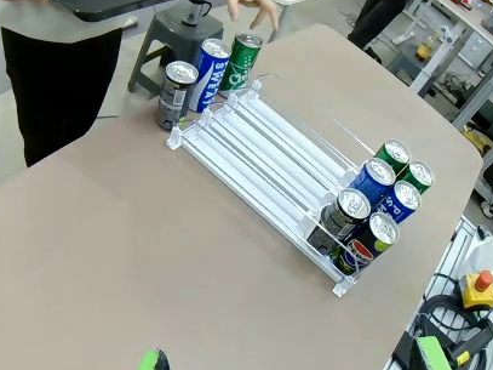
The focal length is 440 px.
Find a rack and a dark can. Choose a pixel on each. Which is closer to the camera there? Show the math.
Rack: at (285, 170), depth ≈ 76.5 cm
Dark can: at (347, 212), depth ≈ 60.1 cm
Comparison: 60.1 < 76.5
Closer to the camera: dark can
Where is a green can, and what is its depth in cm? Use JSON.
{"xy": [247, 44], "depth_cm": 73.0}
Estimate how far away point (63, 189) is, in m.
0.601
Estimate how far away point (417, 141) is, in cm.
98.4
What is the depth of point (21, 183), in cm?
58.1
